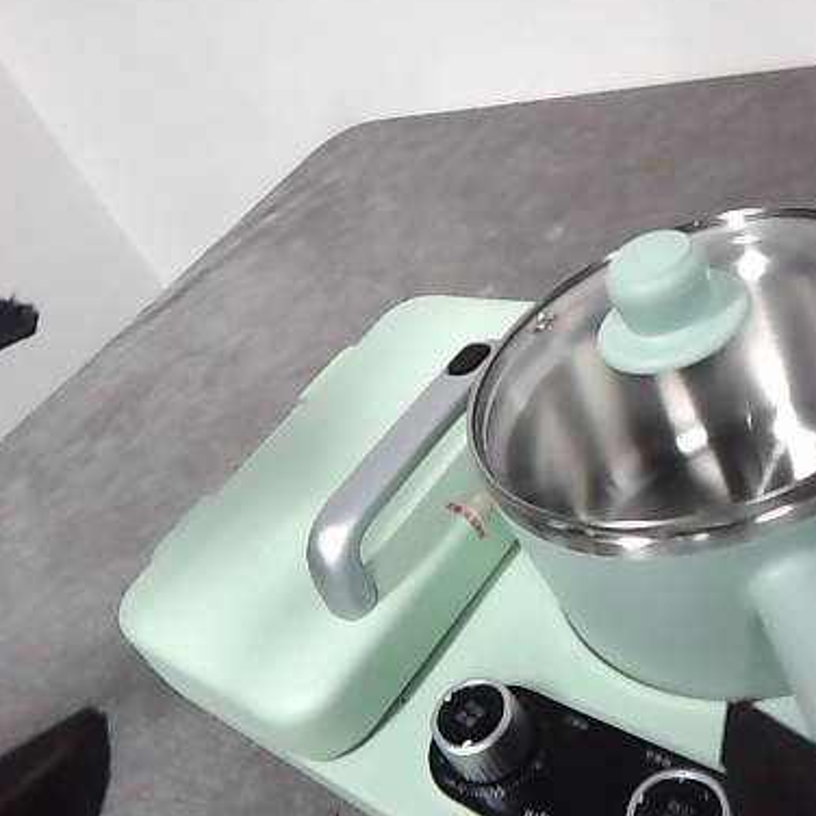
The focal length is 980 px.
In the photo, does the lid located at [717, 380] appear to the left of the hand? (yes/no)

No.

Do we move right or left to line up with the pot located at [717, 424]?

Right.

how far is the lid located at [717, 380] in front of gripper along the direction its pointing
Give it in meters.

Roughly 0.199m.

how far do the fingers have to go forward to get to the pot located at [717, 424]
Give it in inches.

Roughly 7.8in.

